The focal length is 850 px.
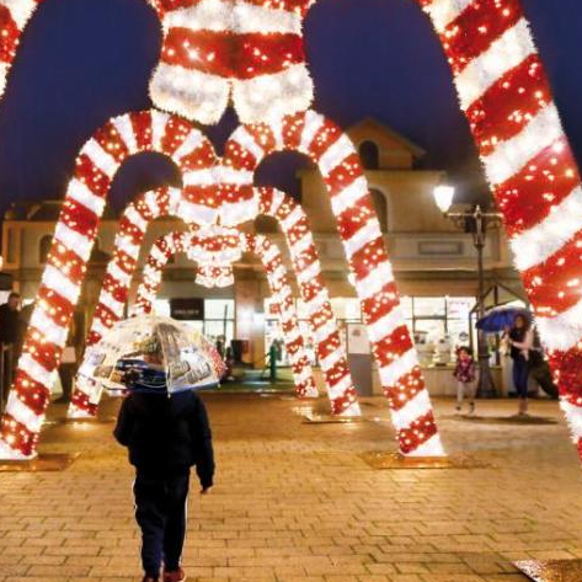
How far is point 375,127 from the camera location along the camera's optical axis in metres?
34.7

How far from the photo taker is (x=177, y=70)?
5.19 m

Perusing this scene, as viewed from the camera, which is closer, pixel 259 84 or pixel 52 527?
pixel 259 84

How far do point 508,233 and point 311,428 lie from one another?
26.1 feet

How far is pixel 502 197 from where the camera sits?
5466 millimetres

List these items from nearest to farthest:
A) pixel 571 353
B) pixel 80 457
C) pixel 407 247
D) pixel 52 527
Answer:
pixel 571 353 < pixel 52 527 < pixel 80 457 < pixel 407 247

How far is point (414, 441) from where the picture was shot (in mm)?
9548

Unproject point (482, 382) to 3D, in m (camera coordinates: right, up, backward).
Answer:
(4.26, -2.00, -19.42)

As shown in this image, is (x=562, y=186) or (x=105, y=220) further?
(x=105, y=220)

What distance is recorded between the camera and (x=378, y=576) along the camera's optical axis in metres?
5.21

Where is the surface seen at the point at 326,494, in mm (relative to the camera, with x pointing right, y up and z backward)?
(315, -1820, -7860)

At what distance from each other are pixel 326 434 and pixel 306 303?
3.75 m

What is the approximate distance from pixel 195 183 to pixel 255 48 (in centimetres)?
283

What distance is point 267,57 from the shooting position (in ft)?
17.3

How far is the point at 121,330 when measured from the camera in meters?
5.07

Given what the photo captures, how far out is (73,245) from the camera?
396 inches

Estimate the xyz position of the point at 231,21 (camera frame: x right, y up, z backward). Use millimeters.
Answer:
(-374, 1717, -5294)

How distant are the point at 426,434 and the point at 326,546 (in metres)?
3.84

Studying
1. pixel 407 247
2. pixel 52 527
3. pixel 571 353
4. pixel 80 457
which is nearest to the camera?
pixel 571 353

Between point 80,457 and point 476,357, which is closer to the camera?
point 80,457

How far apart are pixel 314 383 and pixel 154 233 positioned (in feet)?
49.6

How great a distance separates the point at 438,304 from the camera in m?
33.3

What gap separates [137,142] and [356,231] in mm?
3403
